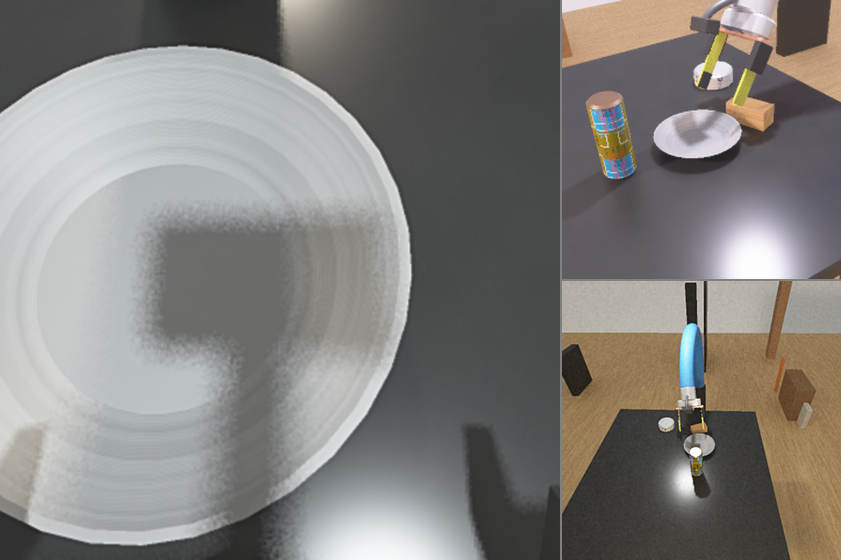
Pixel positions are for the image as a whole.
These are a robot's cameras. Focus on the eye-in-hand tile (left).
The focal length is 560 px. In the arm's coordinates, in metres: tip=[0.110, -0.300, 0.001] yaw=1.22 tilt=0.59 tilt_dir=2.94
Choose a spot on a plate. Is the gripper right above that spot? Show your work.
Plate: at (155, 295)
Going straight down, the gripper lands at: (278, 514)
Gap right in the image ~ -0.038 m
Gap up in the image ~ 0.066 m
Image right, in the arm's axes = (cos(yaw), sin(yaw)) = (cos(1.22), sin(1.22)) = (0.344, 0.939)
Image up, in the arm's axes = (-sin(yaw), cos(yaw)) = (-0.939, 0.344)
Move = gap right * image right + gap up * image up = -0.038 * (0.344, 0.939) + 0.066 * (-0.939, 0.344) = (-0.075, -0.013) m
New position = tip + move = (0.110, -0.300) + (-0.075, -0.013) = (0.035, -0.313) m
Distance to move = sqrt((-0.075)**2 + (-0.013)**2) = 0.076 m
Lined up (within 0.02 m)? 0.076 >= 0.02, so no
